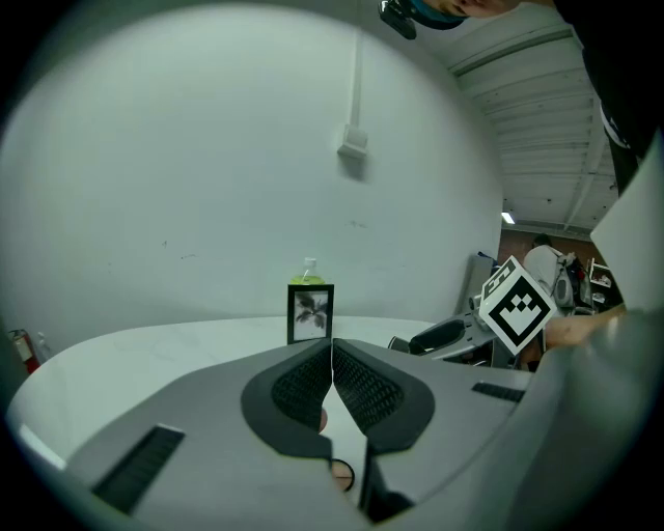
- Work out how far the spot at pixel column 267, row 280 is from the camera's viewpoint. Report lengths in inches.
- 18.0 inches.
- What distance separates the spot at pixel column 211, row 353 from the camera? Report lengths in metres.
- Looks like 0.277 metres.
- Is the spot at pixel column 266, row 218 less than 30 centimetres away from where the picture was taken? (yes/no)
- no
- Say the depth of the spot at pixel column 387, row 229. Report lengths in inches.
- I'd say 23.2 inches.
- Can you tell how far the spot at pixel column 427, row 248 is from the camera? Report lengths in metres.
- Roughly 0.709 metres from the viewpoint.
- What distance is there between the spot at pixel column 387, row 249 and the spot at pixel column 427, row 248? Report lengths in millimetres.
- Somewhere around 277 millimetres.
